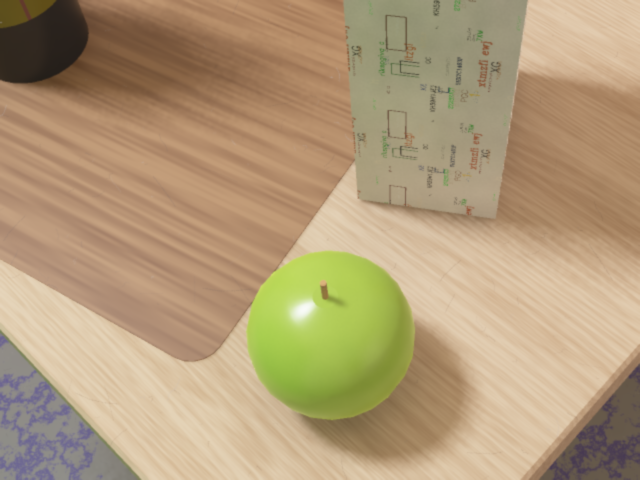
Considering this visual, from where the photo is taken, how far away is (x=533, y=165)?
44.1cm

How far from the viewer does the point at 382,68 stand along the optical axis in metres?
0.358

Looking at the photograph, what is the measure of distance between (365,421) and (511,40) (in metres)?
0.159

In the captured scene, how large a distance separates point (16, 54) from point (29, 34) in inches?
0.57

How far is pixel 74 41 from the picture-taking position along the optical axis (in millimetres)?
491

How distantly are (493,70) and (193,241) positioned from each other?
0.530ft

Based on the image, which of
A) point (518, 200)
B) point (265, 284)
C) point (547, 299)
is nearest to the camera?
point (265, 284)

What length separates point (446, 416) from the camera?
37.9cm

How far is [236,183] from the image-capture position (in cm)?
44.8

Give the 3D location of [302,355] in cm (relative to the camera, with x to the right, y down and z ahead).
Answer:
(-0.6, 4.1, 33.9)

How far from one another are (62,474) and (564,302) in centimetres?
76.0

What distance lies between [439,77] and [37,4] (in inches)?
8.46

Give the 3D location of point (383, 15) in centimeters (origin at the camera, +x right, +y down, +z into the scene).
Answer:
(2.3, -8.0, 33.5)

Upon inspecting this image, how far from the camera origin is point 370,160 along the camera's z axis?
1.343 ft

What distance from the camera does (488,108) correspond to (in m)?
0.364

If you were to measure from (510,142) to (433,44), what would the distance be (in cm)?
12.1

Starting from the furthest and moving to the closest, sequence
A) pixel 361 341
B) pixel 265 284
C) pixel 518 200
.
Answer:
pixel 518 200
pixel 265 284
pixel 361 341

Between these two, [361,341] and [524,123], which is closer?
[361,341]

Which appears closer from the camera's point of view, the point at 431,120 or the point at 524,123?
the point at 431,120

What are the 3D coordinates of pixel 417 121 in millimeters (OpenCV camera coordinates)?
(39, -48, 380)

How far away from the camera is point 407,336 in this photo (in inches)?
13.87

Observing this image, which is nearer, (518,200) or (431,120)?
(431,120)

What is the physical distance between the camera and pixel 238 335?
0.405 meters
